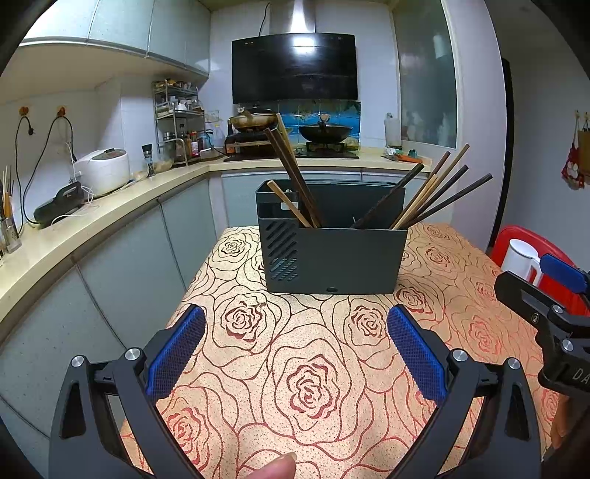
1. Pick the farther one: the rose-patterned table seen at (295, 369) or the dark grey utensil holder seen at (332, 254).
dark grey utensil holder
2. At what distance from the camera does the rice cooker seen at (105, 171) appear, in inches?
27.0
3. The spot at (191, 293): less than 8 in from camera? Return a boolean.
false
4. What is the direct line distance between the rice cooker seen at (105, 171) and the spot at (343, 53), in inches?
60.3
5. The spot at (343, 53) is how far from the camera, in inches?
42.6
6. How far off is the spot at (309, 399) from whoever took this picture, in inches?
7.7
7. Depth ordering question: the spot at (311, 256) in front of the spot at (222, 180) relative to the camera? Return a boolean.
true
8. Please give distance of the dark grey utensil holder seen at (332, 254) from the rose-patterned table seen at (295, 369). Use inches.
6.3
